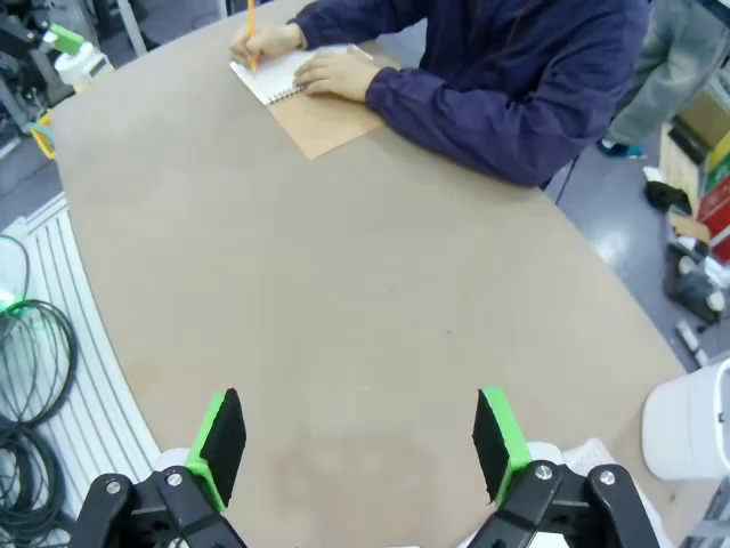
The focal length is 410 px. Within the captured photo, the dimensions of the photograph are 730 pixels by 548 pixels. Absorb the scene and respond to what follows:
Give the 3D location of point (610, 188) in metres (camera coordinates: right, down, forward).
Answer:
(1.170, -0.457, 1.698)

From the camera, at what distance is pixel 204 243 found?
494mm

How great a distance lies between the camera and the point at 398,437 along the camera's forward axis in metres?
0.415

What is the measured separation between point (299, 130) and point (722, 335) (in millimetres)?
2036

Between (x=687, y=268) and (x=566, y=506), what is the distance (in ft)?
6.481

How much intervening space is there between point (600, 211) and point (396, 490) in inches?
67.13

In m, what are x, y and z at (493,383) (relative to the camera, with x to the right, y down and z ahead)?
(0.144, 0.109, 0.441)

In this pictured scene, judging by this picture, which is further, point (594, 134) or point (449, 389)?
point (594, 134)

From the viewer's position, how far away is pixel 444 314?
47.2 centimetres

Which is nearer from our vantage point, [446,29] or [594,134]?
[594,134]

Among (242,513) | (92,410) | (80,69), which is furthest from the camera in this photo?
(80,69)

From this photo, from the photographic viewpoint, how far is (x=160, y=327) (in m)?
0.449

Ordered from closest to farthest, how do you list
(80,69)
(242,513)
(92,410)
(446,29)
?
(242,513) < (92,410) < (446,29) < (80,69)

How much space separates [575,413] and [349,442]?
0.265 meters

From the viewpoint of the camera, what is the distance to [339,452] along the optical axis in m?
0.406

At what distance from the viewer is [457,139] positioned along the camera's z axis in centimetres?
51.3

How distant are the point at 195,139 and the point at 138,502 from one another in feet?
1.923

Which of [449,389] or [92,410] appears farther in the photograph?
[92,410]

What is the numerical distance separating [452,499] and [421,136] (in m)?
0.455

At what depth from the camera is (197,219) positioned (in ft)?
1.665

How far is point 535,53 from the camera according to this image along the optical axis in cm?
50.7

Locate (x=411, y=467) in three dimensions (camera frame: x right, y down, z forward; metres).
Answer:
(0.048, 0.190, 0.403)

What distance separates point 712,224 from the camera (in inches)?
59.45
